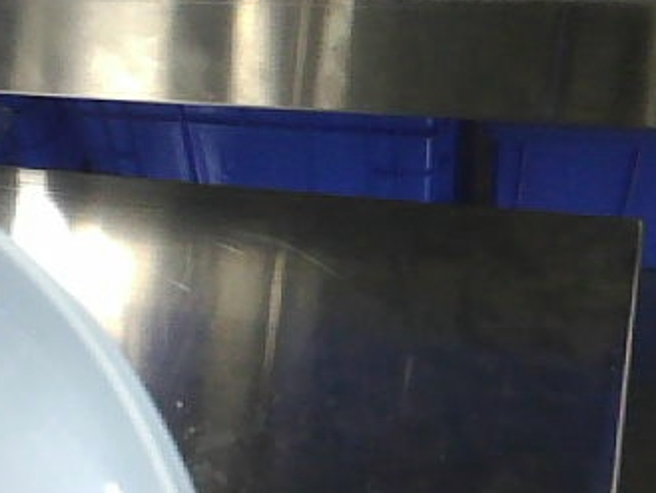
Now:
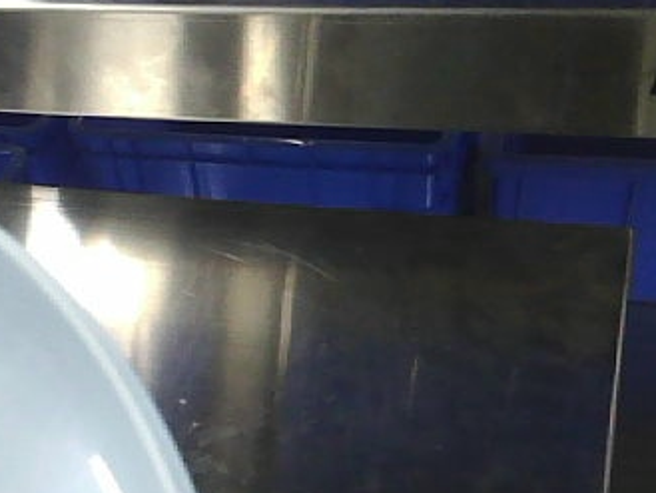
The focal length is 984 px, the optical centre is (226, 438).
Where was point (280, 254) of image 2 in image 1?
[277, 244]
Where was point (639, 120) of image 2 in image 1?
[650, 110]
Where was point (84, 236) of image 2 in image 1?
[73, 222]
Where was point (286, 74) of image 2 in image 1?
[282, 58]
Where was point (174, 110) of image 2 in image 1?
[167, 93]
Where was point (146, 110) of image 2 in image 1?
[138, 93]
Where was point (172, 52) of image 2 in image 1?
[165, 34]
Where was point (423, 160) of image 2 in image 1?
[422, 123]
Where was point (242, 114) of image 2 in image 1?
[237, 99]
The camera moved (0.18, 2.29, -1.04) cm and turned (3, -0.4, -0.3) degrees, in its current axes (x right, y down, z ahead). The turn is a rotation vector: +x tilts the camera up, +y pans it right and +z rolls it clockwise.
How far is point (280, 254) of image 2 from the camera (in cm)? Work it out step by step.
Same point in image 1: (277, 244)
Lens distortion: small
Without the rotation = (277, 244) rotated by (-3, 0.4, 0.3) degrees = (284, 297)
Parallax in y = 297 - 254 = 43 px
Pixels from centre = 297 - 438 = -141 px
Depth = (focal length * move down - pixels from centre * move ahead) / parallax = (984 * 2.29 - (-141) * (-1.04)) / 43 = (2253.36 - 146.64) / 43 = 2106.72 / 43 = 49.0 cm
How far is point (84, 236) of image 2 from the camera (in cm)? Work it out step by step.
Same point in image 1: (73, 222)
Lens distortion: small
Without the rotation = (73, 222) rotated by (-3, 0.4, 0.3) degrees = (83, 275)
Parallax in y = 275 - 236 = 39 px
Pixels from centre = 275 - 438 = -163 px
Depth = (focal length * move down - pixels from centre * move ahead) / parallax = (984 * 2.29 - (-163) * (-1.04)) / 39 = (2253.36 - 169.52) / 39 = 2083.84 / 39 = 53.4 cm
